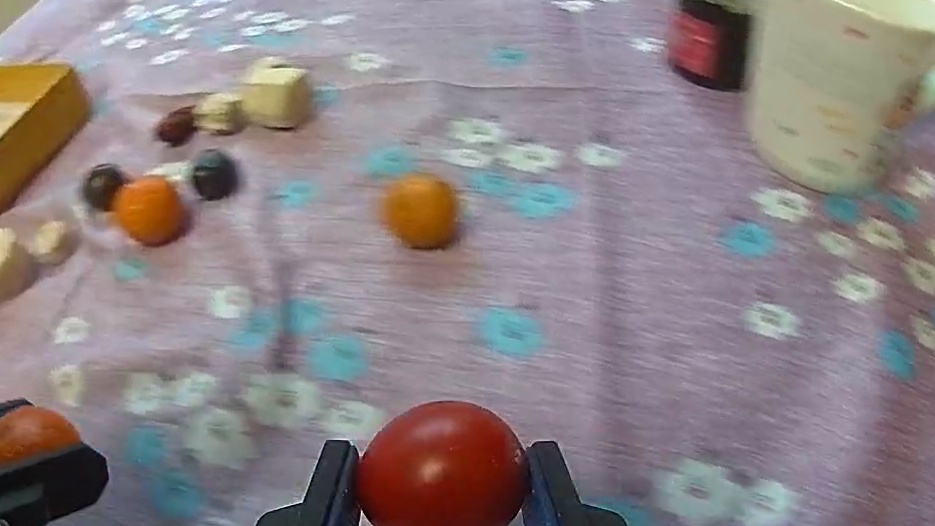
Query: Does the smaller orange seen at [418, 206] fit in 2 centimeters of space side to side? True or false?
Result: false
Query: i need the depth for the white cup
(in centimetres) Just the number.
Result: 19
